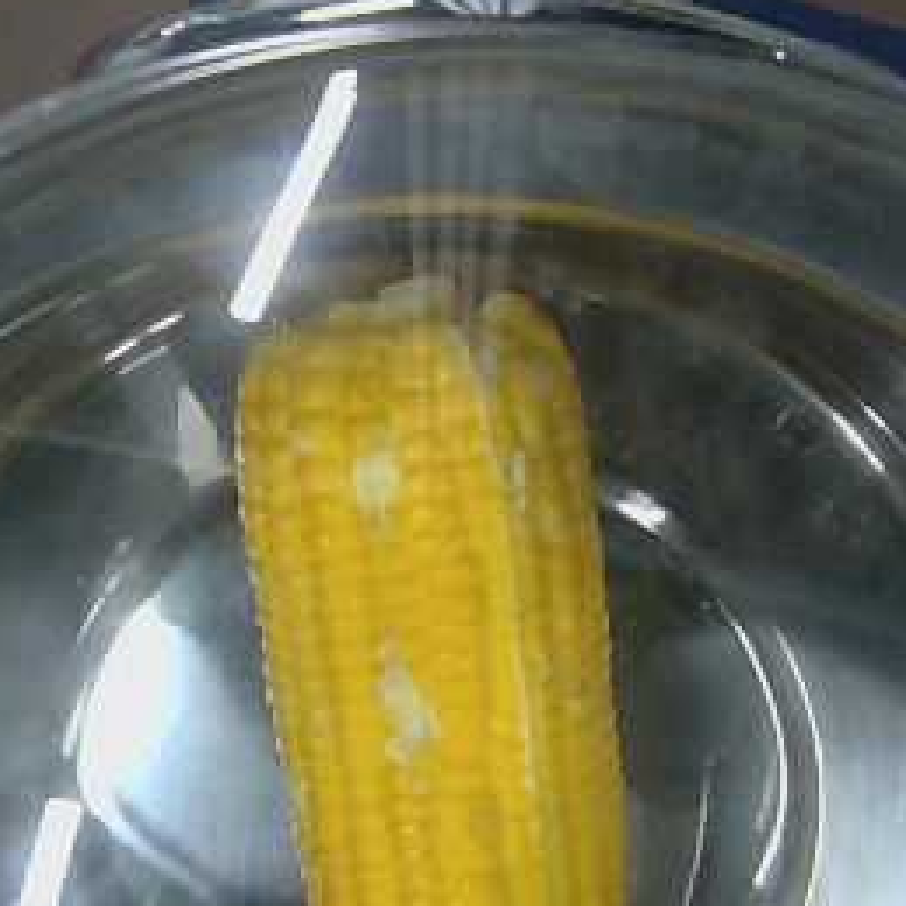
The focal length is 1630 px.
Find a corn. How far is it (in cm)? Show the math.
Pixel: (428, 666)
Edge pixels: (266, 664), (606, 626)
Size in the image = √((606 - 266)² + (664 - 626)²) = 342 px
Actual size ≈ 5.0 cm
Depth = focal length · actual size / size in the image = 1630 · 5.0 / 342 = 23.8 cm
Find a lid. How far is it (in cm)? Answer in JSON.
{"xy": [883, 666], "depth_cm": 26.0}
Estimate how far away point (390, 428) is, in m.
0.219
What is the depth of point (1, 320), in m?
0.195
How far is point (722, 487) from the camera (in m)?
0.253
